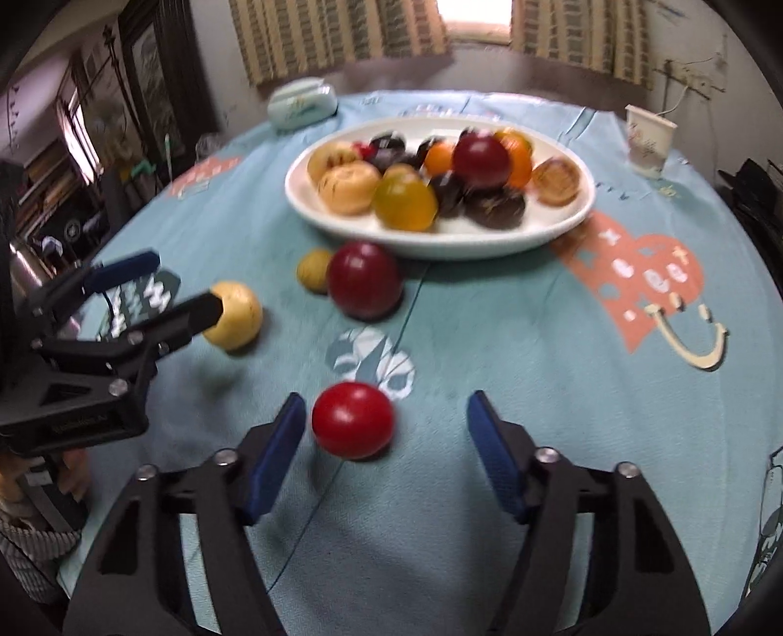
The red fruit @ (352, 414) has a width of 3.1 centimetres.
Between the yellow-green fruit @ (311, 270) and the red fruit @ (352, 414), the one lying at greater depth is the yellow-green fruit.
